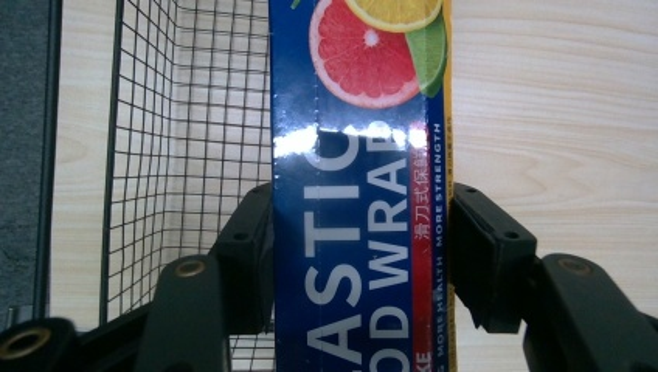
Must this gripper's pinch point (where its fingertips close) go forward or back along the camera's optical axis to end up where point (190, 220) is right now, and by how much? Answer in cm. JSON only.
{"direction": "forward", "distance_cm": 13.1}

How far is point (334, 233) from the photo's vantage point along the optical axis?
8.4cm

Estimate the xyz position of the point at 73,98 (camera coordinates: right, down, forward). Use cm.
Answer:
(-17.8, -6.1, 23.2)

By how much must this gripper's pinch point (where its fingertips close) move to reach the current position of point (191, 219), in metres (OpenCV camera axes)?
(-0.110, 0.017, 0.131)

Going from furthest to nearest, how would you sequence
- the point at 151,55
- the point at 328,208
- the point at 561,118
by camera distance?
the point at 561,118 → the point at 151,55 → the point at 328,208

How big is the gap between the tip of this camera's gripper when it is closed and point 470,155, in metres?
0.184

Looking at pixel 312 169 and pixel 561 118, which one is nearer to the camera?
pixel 312 169

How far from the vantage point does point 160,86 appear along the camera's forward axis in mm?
235

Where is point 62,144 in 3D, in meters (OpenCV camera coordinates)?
(-0.186, -0.029, 0.233)

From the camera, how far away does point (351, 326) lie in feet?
0.273

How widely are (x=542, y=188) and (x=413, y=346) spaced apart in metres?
0.244

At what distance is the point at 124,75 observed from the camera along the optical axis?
0.235 m

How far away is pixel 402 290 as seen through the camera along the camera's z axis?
0.083m

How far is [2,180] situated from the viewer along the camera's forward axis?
2.909ft

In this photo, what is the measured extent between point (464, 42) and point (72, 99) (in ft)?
0.945

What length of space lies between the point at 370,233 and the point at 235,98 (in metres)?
0.192

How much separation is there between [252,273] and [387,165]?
0.041 meters

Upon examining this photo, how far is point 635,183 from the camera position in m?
0.279

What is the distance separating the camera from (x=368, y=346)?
0.272 feet

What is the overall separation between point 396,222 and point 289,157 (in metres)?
0.031

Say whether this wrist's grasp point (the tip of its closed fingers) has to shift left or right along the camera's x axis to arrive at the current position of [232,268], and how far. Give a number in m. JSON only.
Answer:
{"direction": "left", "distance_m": 0.030}

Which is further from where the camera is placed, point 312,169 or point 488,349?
point 488,349

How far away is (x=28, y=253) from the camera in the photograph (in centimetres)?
90.4

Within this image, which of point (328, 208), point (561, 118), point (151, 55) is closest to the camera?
point (328, 208)

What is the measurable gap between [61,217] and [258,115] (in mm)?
157

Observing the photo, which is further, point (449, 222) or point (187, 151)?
point (187, 151)

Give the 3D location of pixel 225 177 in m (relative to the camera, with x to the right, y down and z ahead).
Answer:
(-0.075, -0.006, 0.246)
